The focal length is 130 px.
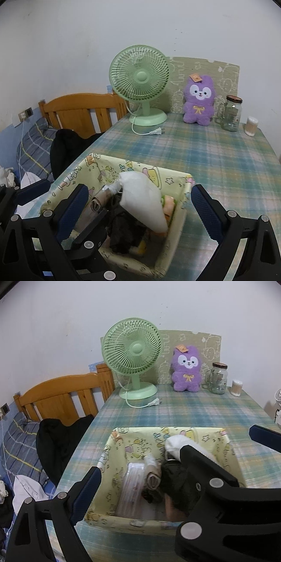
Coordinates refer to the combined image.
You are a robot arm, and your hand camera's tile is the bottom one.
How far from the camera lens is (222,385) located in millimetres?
505

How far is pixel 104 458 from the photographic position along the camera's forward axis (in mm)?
179

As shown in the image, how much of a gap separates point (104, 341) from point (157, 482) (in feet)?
1.382

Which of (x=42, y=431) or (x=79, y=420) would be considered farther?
(x=79, y=420)

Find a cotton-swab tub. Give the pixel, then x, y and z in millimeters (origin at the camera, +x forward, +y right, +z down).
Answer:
(236, 388), at (500, 451, -169)

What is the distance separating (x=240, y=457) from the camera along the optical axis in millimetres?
248

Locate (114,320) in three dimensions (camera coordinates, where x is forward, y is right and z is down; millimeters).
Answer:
(496, -129, -486)

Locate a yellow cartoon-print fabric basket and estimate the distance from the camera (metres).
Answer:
(107, 454), 0.189 metres

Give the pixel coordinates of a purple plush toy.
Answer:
(186,369)

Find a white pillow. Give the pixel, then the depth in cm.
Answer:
[179,443], 17.2 cm

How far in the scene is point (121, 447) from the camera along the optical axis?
9.29 inches

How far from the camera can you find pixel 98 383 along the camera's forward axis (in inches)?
26.45

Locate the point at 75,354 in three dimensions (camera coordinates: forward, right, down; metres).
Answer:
(0.603, -0.363, -0.375)

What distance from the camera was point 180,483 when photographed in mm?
147

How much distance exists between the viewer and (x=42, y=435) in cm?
60.6

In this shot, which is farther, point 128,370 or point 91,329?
point 91,329

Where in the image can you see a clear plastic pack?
[131,486]

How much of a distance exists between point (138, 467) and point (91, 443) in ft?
0.557

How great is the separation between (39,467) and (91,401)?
507 mm

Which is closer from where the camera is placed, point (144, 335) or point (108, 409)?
point (144, 335)

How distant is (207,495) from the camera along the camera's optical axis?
49mm

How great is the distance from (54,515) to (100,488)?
110mm

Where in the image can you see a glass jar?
(217,378)
